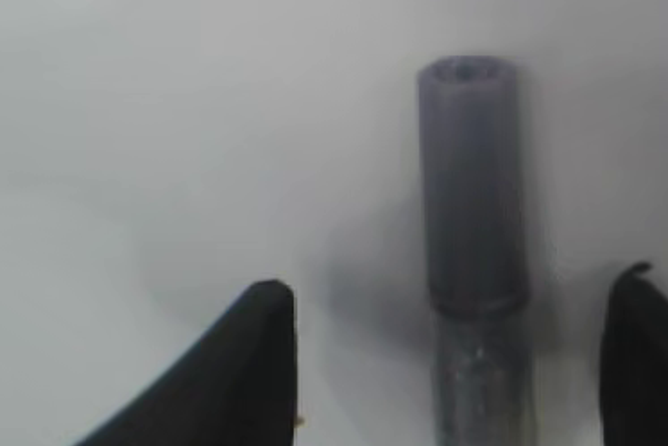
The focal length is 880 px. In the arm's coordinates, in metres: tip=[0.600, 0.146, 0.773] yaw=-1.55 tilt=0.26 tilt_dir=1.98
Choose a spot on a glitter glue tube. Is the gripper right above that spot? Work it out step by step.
Glitter glue tube: pixel (475, 305)
Spot straight below the gripper: (447, 344)
Offset right in the image: about 0.005 m
Offset up in the image: about 0.011 m
Image right, in the arm's axes = (cos(yaw), sin(yaw)) = (cos(-1.55), sin(-1.55)) = (0.021, -1.000)
Image up, in the arm's axes = (-sin(yaw), cos(yaw)) = (1.000, 0.021)
Move = offset right * image right + offset up * image up = 0.005 * (0.021, -1.000) + 0.011 * (1.000, 0.021) = (0.011, -0.005) m
Target = tip + move = (0.600, 0.146) + (0.011, -0.005) = (0.611, 0.141) m
Length of the move = sqrt(0.011^2 + (-0.005)^2) = 0.012 m
Lined up (within 0.02 m)? 0.012 < 0.02, so yes
